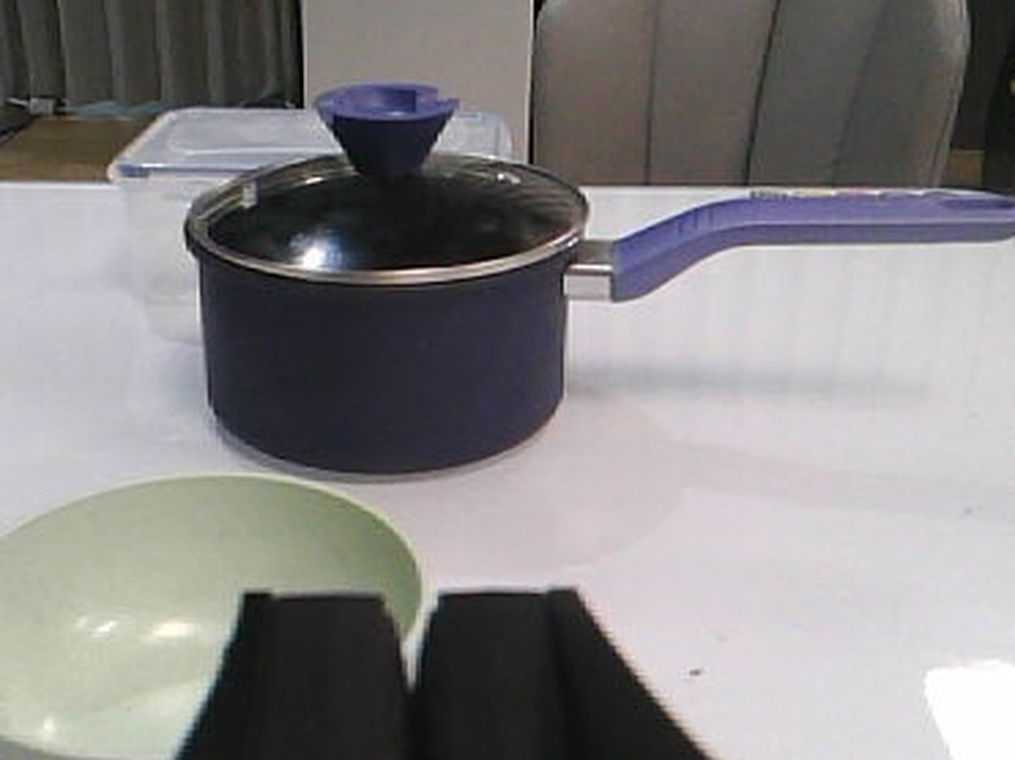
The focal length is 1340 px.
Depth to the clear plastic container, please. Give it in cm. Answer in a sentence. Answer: The estimated depth of the clear plastic container from the camera is 70.2 cm.
